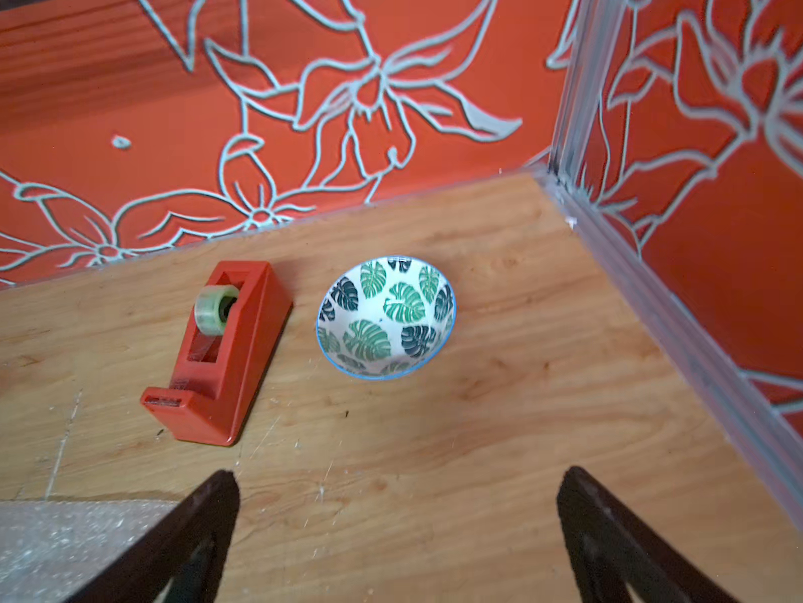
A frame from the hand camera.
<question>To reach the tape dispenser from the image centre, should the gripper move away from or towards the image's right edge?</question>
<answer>away from</answer>
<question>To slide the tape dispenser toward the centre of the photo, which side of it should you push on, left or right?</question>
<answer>left</answer>
